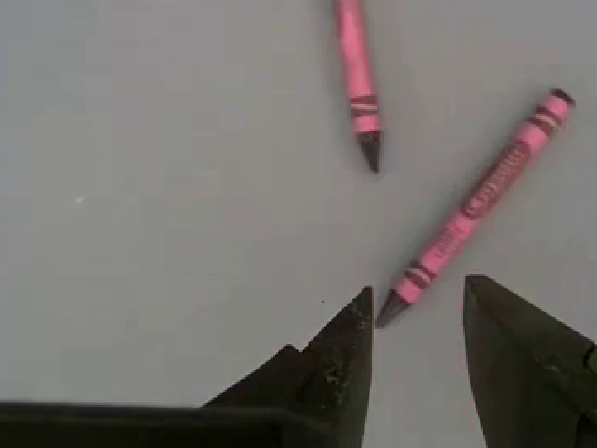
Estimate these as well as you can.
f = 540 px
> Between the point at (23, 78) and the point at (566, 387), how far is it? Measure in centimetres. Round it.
19 centimetres
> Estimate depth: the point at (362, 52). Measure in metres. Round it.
0.16 metres
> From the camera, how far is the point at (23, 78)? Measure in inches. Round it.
8 inches
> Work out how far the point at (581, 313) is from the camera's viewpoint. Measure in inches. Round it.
6 inches
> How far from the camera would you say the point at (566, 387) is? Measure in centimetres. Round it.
6 centimetres
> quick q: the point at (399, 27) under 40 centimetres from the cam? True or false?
True
